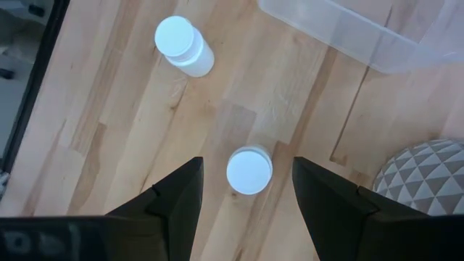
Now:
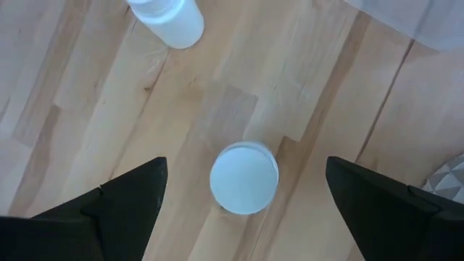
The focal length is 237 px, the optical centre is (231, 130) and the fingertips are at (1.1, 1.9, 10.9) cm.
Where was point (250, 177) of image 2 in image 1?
[253, 171]
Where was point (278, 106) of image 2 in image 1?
[271, 118]
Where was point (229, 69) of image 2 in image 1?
[234, 92]
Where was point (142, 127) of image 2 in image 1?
[170, 138]
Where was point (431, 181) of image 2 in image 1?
[383, 169]
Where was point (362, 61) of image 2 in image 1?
[332, 83]
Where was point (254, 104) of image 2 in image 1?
[254, 117]
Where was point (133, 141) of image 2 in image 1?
[164, 147]
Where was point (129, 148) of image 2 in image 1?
[160, 153]
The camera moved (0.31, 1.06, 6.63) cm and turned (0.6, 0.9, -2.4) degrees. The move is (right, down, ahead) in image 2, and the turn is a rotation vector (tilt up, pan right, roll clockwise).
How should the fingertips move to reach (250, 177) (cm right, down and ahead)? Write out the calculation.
Same point in image 1: (253, 171)
Lens distortion: small
Without the rotation = (253, 171) rotated by (-0.6, -0.9, 2.4) degrees = (248, 174)
Disparity in y = 174 - 177 = -3 px, too small to triangulate
Depth ≈ 12.0 cm
Right of the camera = (x - centre x) × depth / focal length = (250 - 231) × 12.0 / 237 = 1.0 cm
Down from the camera = (y - centre y) × depth / focal length = (177 - 130) × 12.0 / 237 = 2.4 cm
From the fingertips = (right, down, depth) - fingertips = (1.0, 2.4, 12.0) - (1.1, 1.9, 10.9) = (-0.1, 0.5, 1.1) cm
Between the fingers? maybe
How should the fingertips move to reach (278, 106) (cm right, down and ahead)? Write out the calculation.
Same point in image 1: (271, 118)
Lens distortion: small
Without the rotation = (271, 118) rotated by (-0.6, -0.9, 2.4) degrees = (268, 122)
Disparity in y = 122 - 106 = 16 px
Pixels from centre = 122 - 130 = -8 px
Depth = (focal length × move down - pixels from centre × move ahead) / disparity = (237 × 1.06 - (-8) × 6.63) / 16 = (251.22 - (-53.04)) / 16 = 304.26 / 16 = 19.0 cm
Right of the camera = (x - centre x) × depth / focal length = (278 - 231) × 19.0 / 237 = 3.8 cm
Down from the camera = (y - centre y) × depth / focal length = (106 - 130) × 19.0 / 237 = -1.9 cm
From the fingertips = (right, down, depth) - fingertips = (3.8, -1.9, 19.0) - (1.1, 1.9, 10.9) = (2.7, -3.8, 8.1) cm
Between the fingers? no
